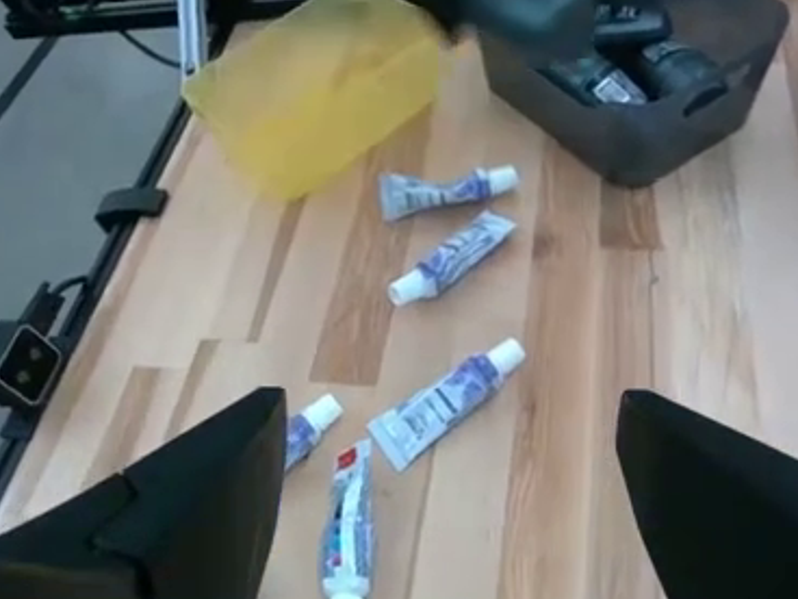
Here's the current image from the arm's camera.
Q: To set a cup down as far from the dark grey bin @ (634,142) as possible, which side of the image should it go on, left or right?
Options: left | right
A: left
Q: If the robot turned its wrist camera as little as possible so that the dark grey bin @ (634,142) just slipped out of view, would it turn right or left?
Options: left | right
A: left
